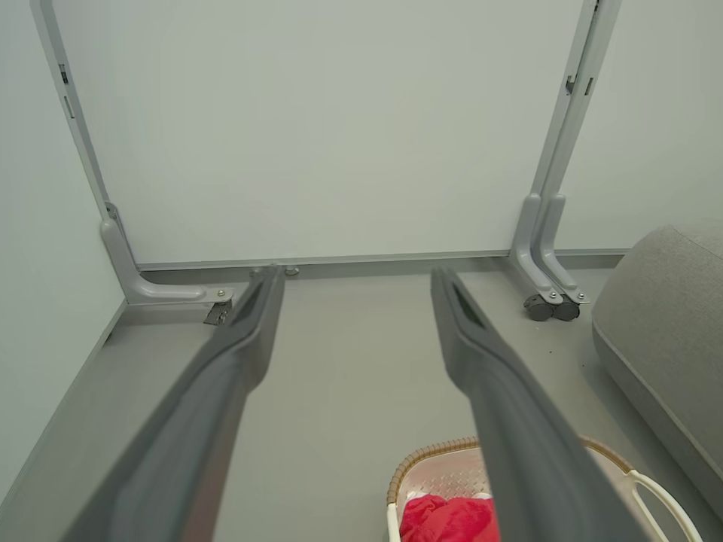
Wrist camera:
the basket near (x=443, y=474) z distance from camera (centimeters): 46.7
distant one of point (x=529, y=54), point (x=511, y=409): point (x=529, y=54)
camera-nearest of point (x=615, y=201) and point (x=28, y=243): point (x=28, y=243)
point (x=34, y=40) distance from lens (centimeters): 46.3
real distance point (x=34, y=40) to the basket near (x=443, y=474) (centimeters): 80.1
